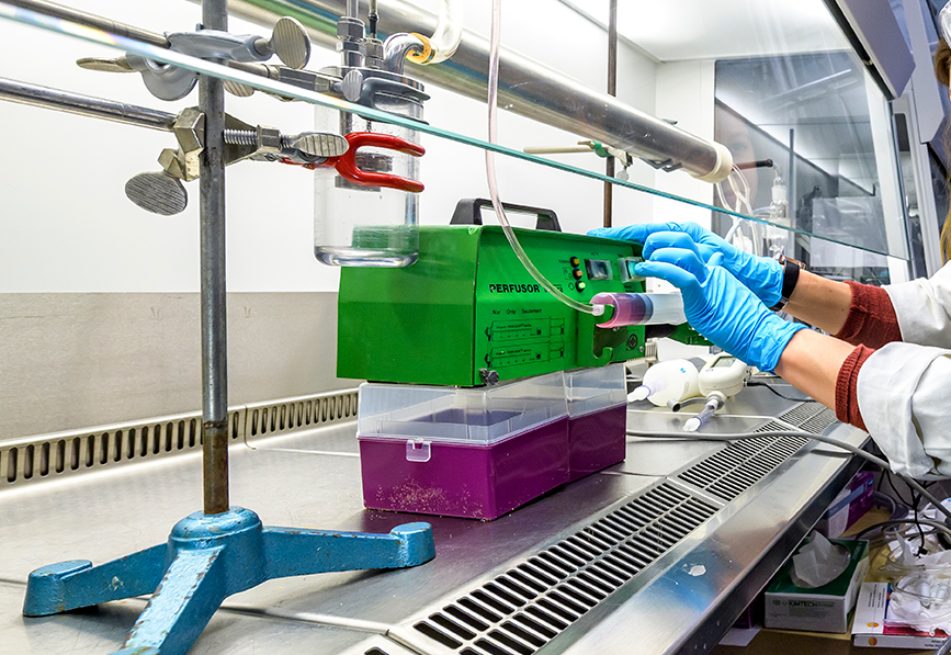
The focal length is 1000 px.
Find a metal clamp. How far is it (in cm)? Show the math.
Location: (237, 149)
Endpoints: (127, 182), (340, 136)
Size in the image = √((340 − 127)² + (182 − 136)²) = 218 px
Physical size ≈ 13.0 cm
Distance from the camera = focal length × physical size / size in the image = 1000 × 13.0 / 218 = 59.6 cm
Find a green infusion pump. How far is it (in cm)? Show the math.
Location: (485, 307)
Endpoints: (340, 324), (692, 330)
Size in the image = √((692 − 340)² + (330 − 324)²) = 352 px
Physical size ≈ 27.9 cm
Distance from the camera = focal length × physical size / size in the image = 1000 × 27.9 / 352 = 79.3 cm
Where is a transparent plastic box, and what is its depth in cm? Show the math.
Location: (462, 447)
Endpoints: (361, 455), (567, 438)
Size in the image = √((567 − 361)² + (455 − 438)²) = 207 px
Physical size ≈ 16.4 cm
Distance from the camera = focal length × physical size / size in the image = 1000 × 16.4 / 207 = 79.2 cm
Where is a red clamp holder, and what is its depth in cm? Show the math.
Location: (369, 176)
Endpoints: (283, 159), (421, 156)
Size in the image = √((421 − 283)² + (159 − 156)²) = 138 px
Physical size ≈ 8.5 cm
Distance from the camera = focal length × physical size / size in the image = 1000 × 8.5 / 138 = 61.6 cm
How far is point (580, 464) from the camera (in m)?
0.912
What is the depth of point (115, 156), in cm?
97.0
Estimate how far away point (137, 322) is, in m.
0.956
